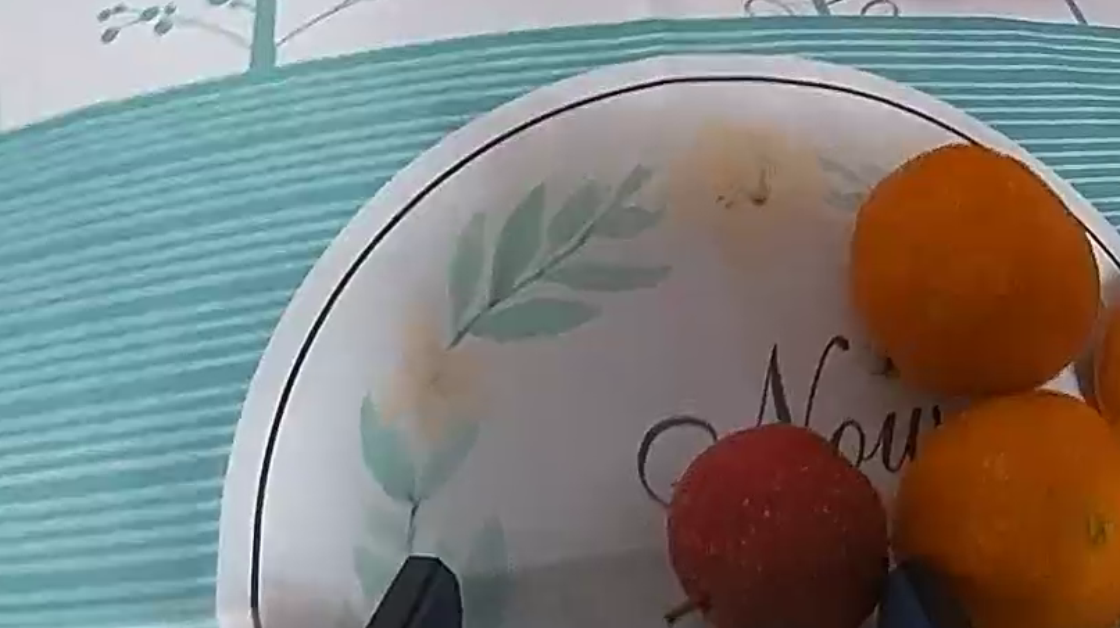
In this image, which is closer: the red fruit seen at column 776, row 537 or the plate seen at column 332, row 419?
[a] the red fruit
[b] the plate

[a] the red fruit

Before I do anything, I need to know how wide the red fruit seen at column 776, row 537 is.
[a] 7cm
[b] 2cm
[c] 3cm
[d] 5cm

[c] 3cm

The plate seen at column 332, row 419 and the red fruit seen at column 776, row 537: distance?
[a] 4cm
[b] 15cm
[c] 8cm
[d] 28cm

[c] 8cm

